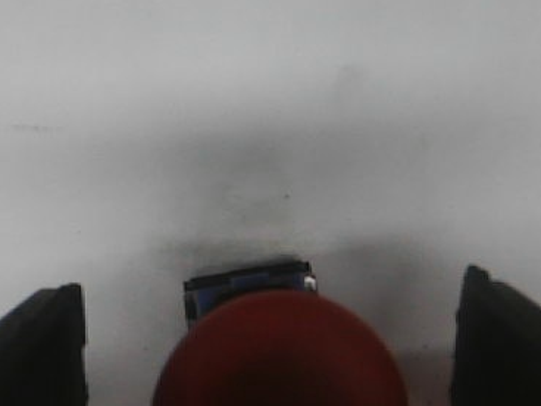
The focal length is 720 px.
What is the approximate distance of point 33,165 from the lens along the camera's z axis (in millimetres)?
184

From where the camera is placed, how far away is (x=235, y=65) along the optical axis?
0.19 metres

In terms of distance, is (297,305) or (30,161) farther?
(30,161)

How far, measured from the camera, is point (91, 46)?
18.6 cm

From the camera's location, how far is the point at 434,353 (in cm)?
19.0

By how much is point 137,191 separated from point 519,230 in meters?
0.10

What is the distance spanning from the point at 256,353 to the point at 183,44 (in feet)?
0.34

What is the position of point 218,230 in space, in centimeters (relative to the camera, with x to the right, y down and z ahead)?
(-1.4, 0.7, 18.7)

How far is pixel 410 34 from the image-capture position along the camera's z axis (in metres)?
0.19

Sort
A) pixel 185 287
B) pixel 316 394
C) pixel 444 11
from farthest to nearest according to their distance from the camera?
pixel 444 11
pixel 185 287
pixel 316 394

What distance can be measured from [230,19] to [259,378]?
110 millimetres

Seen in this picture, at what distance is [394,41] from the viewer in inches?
7.58

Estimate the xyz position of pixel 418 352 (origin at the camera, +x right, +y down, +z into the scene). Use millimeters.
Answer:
(38, 39, 190)

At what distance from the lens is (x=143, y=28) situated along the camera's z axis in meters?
0.19

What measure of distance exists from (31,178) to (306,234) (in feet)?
0.23

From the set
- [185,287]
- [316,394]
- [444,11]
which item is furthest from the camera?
[444,11]

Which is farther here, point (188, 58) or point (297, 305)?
point (188, 58)

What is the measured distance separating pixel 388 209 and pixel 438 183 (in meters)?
0.01

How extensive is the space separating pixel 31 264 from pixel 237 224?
0.172ft

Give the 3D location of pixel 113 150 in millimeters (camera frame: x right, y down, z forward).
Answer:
(-40, -13, 185)

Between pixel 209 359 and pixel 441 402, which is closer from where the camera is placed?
pixel 209 359

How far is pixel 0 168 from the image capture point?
7.20 inches

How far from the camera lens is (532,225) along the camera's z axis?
0.19 metres
